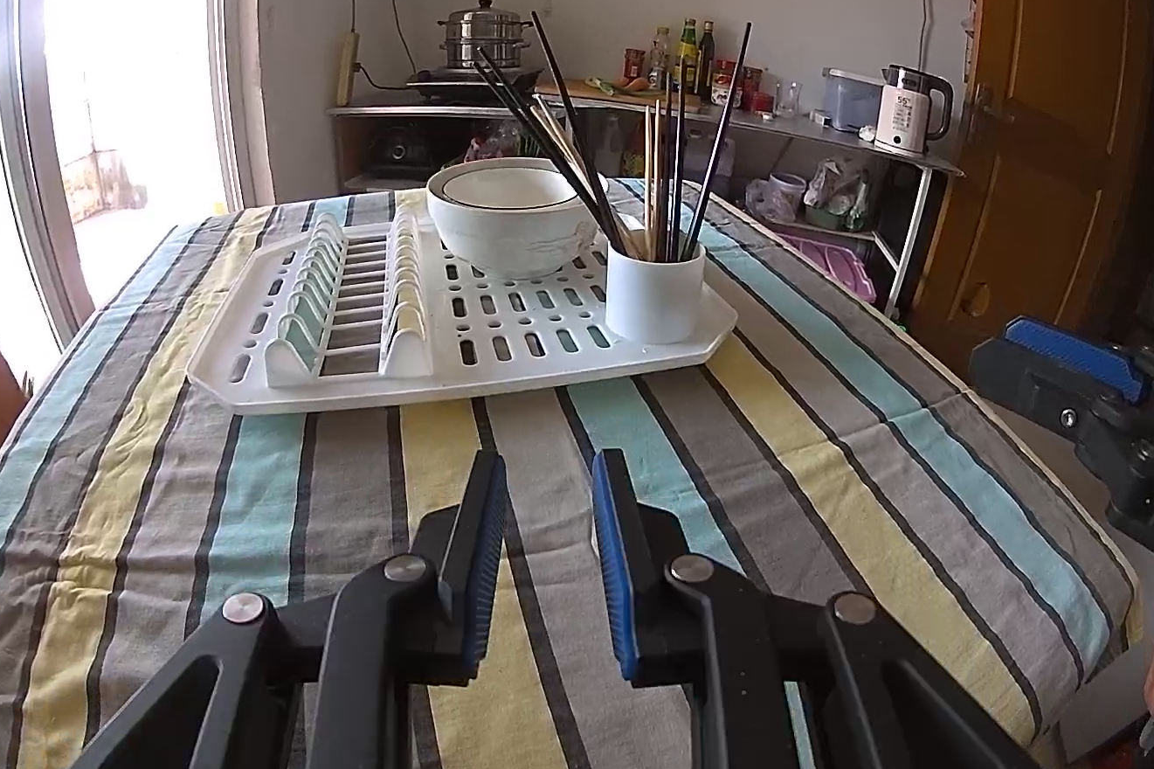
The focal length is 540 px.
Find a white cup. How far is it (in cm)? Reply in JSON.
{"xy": [654, 301], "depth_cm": 34.9}
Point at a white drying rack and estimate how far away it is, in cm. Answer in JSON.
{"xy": [334, 316], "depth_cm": 39.1}
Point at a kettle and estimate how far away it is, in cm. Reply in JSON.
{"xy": [907, 95], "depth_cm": 107.0}
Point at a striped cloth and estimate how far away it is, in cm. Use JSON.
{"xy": [819, 458], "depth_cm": 28.6}
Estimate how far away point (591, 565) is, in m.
0.226
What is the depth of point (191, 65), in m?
1.134
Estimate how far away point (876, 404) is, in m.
0.331
